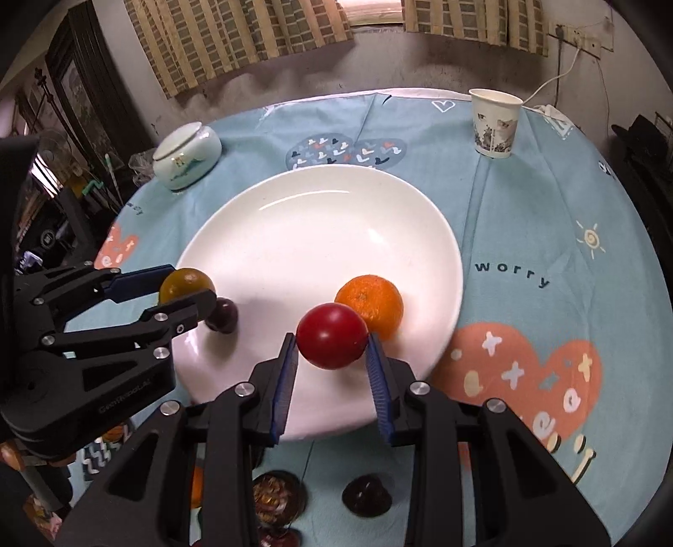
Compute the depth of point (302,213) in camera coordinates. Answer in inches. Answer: Approx. 10.3 in
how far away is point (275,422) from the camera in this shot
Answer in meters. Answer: Approx. 0.067 m
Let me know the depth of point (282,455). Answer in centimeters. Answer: Approx. 14.9 cm
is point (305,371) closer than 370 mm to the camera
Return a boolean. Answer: True
